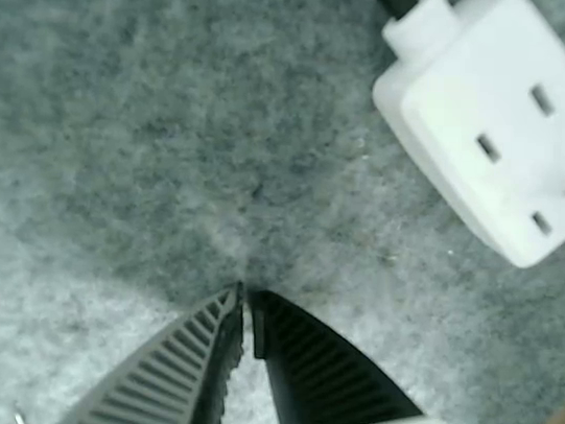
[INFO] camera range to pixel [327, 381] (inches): 3
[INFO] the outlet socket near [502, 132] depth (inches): 3
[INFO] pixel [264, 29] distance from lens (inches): 3
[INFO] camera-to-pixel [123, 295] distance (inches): 4
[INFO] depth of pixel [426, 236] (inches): 4
